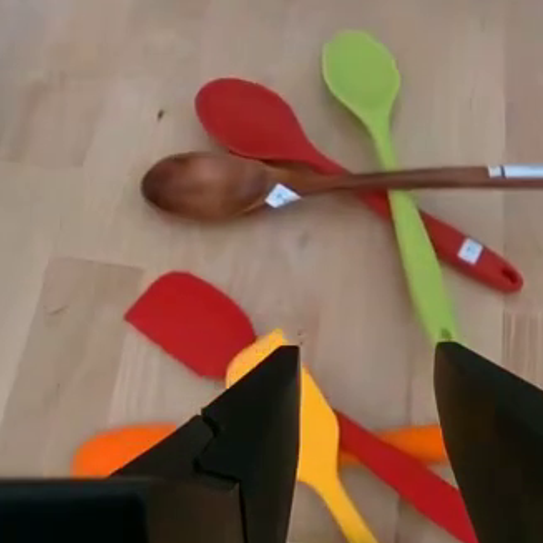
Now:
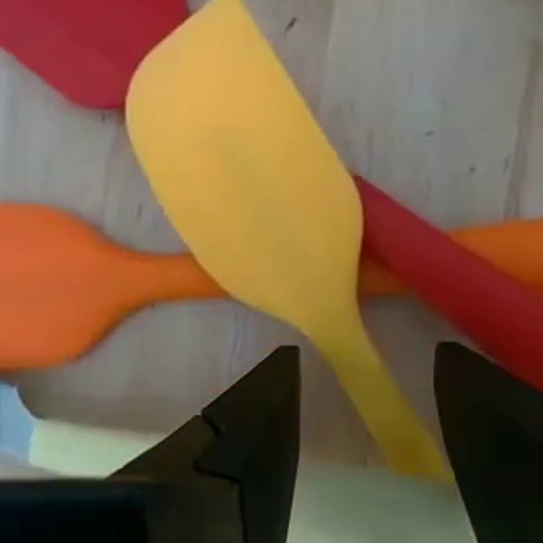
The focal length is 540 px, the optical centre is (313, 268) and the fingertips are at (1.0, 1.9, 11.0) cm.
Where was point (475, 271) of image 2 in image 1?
[391, 453]
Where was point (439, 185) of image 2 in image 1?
[371, 410]
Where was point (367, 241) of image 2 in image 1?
[341, 441]
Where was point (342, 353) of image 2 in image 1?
[333, 497]
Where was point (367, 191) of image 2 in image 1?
[340, 416]
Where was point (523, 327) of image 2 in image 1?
[414, 479]
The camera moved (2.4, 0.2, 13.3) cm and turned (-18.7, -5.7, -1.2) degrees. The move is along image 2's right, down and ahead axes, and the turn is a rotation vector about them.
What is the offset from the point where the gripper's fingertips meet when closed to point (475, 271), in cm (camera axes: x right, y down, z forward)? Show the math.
Same point in image 1: (391, 453)
Lens distortion: small
Without the rotation = (391, 453) rotated by (18.7, 5.7, 1.2) degrees = (439, 274)
Disparity in x = 439 - 475 = -36 px
Pixels from centre = 439 - 313 = 126 px
Depth = (focal length · move right - pixels from centre · move ahead) / disparity = (540 · 2.4 - 126 · 13.3) / (-36) = (1296 - 1675.8) / (-36) = -379.8 / (-36) = 10.6 cm
Right of the camera = (x - centre x) · depth / focal length = (475 - 313) · 10.6 / 540 = 3.2 cm
Down from the camera = (y - centre y) · depth / focal length = (271 - 268) · 10.6 / 540 = 0.1 cm
Offset = (right, down, depth) - fingertips = (3.2, 0.1, 10.6) - (1.0, 1.9, 11.0) = (2.2, -1.8, -0.4) cm
Is that point where the fingertips would close? no
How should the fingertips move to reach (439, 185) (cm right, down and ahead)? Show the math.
Same point in image 1: (371, 410)
Lens distortion: small
Without the rotation = (371, 410) rotated by (18.7, 5.7, 1.2) degrees = (423, 233)
Disparity in y = 233 - 185 = 48 px
Pixels from centre = 233 - 268 = -35 px
Depth = (focal length · move down - pixels from centre · move ahead) / disparity = (540 · 0.2 - (-35) · 13.3) / 48 = (108 - (-465.5)) / 48 = 573.5 / 48 = 11.9 cm
Right of the camera = (x - centre x) · depth / focal length = (439 - 313) · 11.9 / 540 = 2.8 cm
Down from the camera = (y - centre y) · depth / focal length = (185 - 268) · 11.9 / 540 = -1.8 cm
Offset = (right, down, depth) - fingertips = (2.8, -1.8, 11.9) - (1.0, 1.9, 11.0) = (1.8, -3.7, 0.9) cm
Is that point where the fingertips would close? no
